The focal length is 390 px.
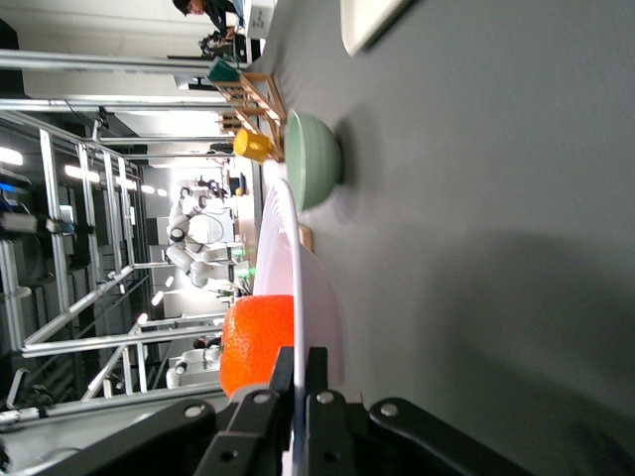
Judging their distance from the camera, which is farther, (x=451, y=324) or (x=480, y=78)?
(x=451, y=324)

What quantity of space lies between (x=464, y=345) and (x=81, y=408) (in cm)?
155.6

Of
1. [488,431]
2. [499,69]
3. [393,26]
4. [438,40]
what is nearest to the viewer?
[499,69]

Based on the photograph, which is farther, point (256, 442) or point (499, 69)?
point (499, 69)

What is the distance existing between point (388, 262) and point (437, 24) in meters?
0.202

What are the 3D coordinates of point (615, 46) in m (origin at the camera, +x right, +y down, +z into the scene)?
(0.114, -0.075, 0.148)

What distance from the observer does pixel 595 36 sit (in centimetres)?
15.5

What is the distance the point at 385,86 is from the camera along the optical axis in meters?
0.351

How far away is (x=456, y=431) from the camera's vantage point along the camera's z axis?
10.0cm

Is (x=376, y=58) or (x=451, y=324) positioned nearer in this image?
(x=451, y=324)

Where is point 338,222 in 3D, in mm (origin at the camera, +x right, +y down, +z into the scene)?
(25, -23, 522)

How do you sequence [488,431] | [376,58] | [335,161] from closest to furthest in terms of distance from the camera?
1. [488,431]
2. [376,58]
3. [335,161]

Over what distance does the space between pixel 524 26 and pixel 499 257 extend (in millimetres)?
120

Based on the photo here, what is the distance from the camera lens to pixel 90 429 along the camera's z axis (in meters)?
1.285

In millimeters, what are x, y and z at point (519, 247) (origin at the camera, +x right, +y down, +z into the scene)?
(105, 4, 202)

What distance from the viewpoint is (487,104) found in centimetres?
22.0

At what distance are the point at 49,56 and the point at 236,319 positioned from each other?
143.1 cm

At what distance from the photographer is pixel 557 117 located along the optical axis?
0.572ft

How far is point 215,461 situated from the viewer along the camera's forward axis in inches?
3.31

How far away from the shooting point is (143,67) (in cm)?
131.5

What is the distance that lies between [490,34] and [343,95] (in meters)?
0.269

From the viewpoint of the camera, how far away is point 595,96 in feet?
0.511

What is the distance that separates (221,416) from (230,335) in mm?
92
